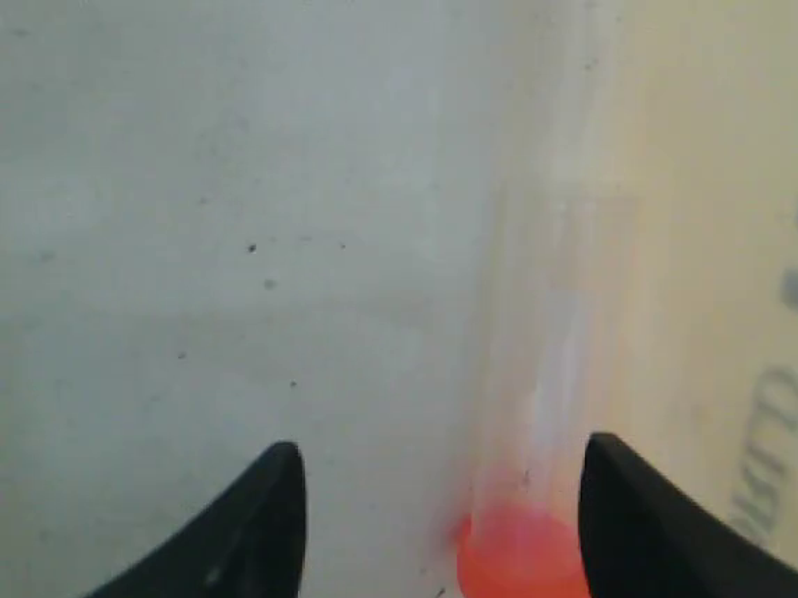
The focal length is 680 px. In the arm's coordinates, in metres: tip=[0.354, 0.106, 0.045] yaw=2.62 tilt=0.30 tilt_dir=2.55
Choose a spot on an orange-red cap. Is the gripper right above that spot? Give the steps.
Orange-red cap: at (521, 565)
Spot straight below the gripper: (383, 374)
Error right in the image ≈ 0.030 m
Error up in the image ≈ -0.046 m
Image right, in the arm's axes = (cos(yaw), sin(yaw)) = (cos(2.62), sin(2.62)) = (-0.867, 0.498)
Image up, in the arm's axes = (-sin(yaw), cos(yaw)) = (-0.498, -0.867)
Move = error right × image right + error up × image up = 0.030 × (-0.867, 0.498) + (-0.046) × (-0.498, -0.867) = (-0.003, 0.055) m
Goal = tip + move = (0.354, 0.106) + (-0.003, 0.055) = (0.351, 0.161) m
Length of the move = √((-0.003)² + 0.055²) = 0.055 m
Lined up (within 0.02 m)? 0.055 ≥ 0.02, so no
